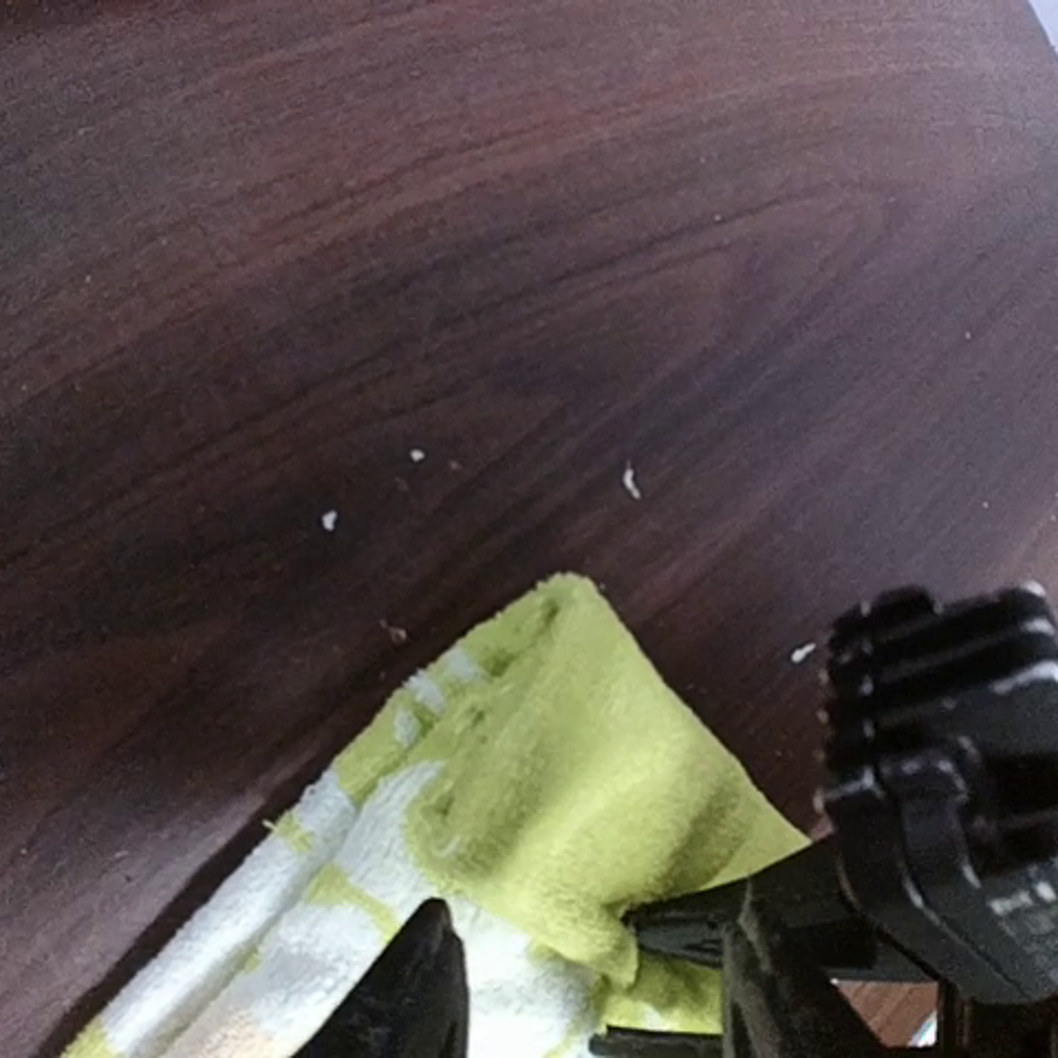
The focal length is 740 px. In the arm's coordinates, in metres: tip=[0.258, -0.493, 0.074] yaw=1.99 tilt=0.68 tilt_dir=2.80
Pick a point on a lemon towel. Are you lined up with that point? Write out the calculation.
Lemon towel: at (532, 783)
Where the gripper would land, going straight down: (500, 858)
Offset right in the image: about 0.007 m
Offset up in the image: about 0.013 m
Image right, in the arm's axes = (cos(yaw), sin(yaw)) = (cos(1.99), sin(1.99)) = (-0.407, 0.913)
Image up, in the arm's axes = (-sin(yaw), cos(yaw)) = (-0.913, -0.407)
Move = offset right * image right + offset up * image up = 0.007 * (-0.407, 0.913) + 0.013 * (-0.913, -0.407) = (-0.015, 0.001) m
Goal = tip + move = (0.258, -0.493) + (-0.015, 0.001) = (0.243, -0.492) m
Length of the move = sqrt((-0.015)^2 + 0.001^2) = 0.015 m
Lined up (within 0.02 m)? 0.015 < 0.02, so yes
